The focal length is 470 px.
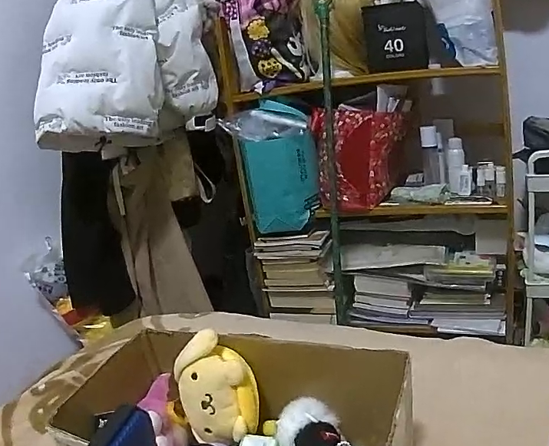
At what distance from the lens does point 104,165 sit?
1.20 metres

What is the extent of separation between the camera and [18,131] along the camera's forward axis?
4.157 ft

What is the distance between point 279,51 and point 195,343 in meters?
0.95

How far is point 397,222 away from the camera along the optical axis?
117.3 centimetres

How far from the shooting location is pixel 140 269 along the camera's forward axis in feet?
4.27

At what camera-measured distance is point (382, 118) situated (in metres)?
1.08

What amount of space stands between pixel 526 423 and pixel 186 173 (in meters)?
1.10

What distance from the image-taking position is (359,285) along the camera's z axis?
1.23m

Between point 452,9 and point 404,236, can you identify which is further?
point 404,236

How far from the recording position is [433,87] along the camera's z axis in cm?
125.6

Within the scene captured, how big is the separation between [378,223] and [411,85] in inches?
14.98

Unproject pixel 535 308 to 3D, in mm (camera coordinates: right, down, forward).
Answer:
(631, 202, 1012)

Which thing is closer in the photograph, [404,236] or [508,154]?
[508,154]

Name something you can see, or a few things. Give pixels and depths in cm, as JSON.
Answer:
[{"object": "black-and-white fluffy toy", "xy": [310, 427], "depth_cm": 33.6}, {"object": "yellow dog plush", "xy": [214, 385], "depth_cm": 35.1}]

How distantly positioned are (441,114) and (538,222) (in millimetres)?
445

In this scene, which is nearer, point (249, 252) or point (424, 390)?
point (424, 390)

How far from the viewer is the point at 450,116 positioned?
123.3 centimetres

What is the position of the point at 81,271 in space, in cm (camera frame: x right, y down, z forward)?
(-53.1, 11.8, 121.3)
